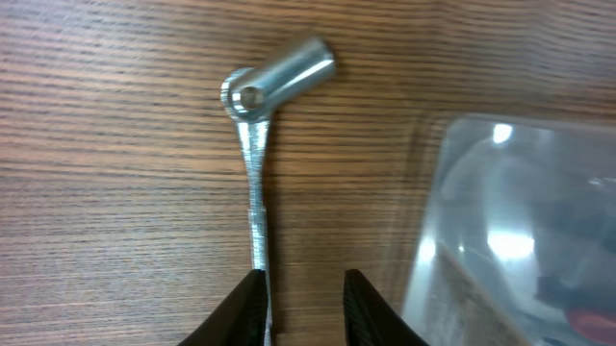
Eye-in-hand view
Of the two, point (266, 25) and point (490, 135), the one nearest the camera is point (266, 25).
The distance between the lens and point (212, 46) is 10cm.
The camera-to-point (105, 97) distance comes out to 10cm.
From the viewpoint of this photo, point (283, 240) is 13cm away.
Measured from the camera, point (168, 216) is 12cm away.
